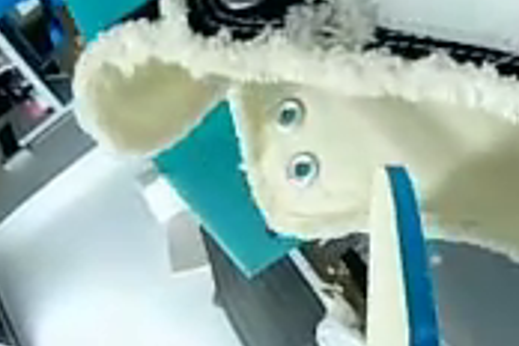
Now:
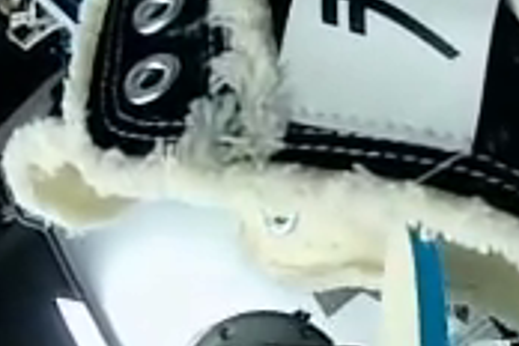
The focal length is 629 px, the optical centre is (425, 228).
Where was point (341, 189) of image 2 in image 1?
[426, 68]
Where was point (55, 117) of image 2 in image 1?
[147, 19]
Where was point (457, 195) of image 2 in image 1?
[518, 76]
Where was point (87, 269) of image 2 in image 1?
[23, 317]
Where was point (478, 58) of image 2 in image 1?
out of view
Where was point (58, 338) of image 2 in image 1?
out of view
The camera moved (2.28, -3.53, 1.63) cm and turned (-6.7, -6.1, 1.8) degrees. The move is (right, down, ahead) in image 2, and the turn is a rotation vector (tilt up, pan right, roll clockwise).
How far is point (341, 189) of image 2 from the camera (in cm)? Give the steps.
In image 1: (426, 68)
Lens distortion: small
With the camera's turn undone = (426, 68) rotated by (6.7, 6.1, -1.8) degrees = (488, -15)
Disparity in y = -15 - 189 = -204 px
Pixels from centre = -15 - 228 = -243 px
Depth = (focal length * move down - pixels from centre * move ahead) / disparity = (629 * (-3.53) - (-243) * 1.63) / (-204) = (-2220.37 - (-396.09)) / (-204) = -1824.28 / (-204) = 8.9 cm
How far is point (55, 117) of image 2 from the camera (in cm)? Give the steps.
In image 1: (147, 19)
Lens distortion: too large to triangulate
Depth by eye ~ 10.2 cm
